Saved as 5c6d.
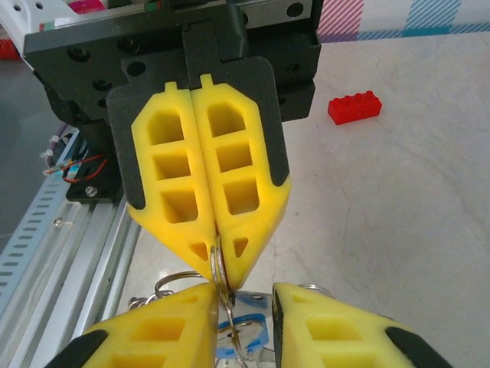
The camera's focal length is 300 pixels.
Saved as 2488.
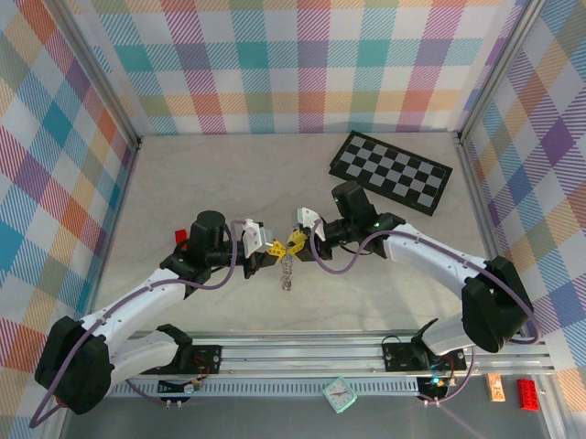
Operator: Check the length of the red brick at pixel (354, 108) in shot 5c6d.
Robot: 71 mm
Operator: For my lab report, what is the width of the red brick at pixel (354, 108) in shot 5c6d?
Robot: 37 mm
